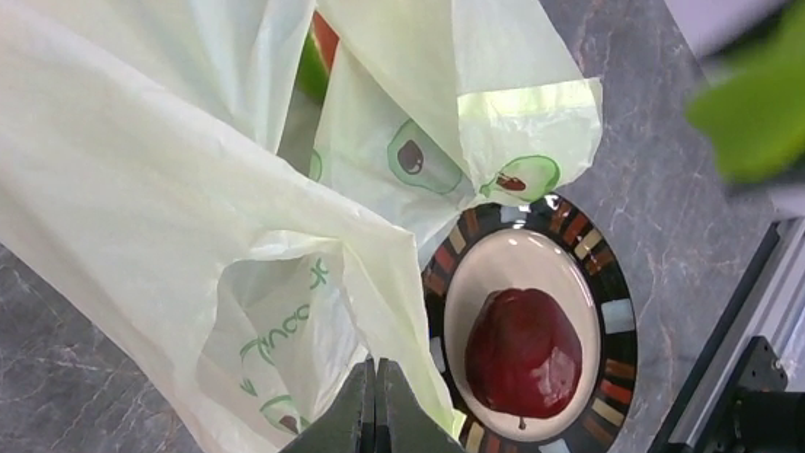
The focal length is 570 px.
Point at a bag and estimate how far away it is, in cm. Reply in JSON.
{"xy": [101, 95], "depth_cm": 17.9}
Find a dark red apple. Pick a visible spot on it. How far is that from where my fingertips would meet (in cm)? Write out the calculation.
Where the fingertips would meet: at (375, 374), depth ≈ 14.9 cm
Dark red apple: at (524, 344), depth ≈ 35.4 cm
Ahead = object depth - fingertip depth = 35.4 - 14.9 = 20.5 cm
Right of the fingertips ≈ 9.0 cm
Down from the fingertips ≈ 0.7 cm
Distance = sqrt(ahead^2 + right^2 + down^2) = sqrt(20.5^2 + 9.0^2 + 0.7^2) = 22.4 cm
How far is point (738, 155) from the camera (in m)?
0.197
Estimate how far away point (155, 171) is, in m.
0.185
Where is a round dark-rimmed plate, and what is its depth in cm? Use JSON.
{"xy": [566, 260], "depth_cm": 46.0}
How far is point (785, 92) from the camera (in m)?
0.185
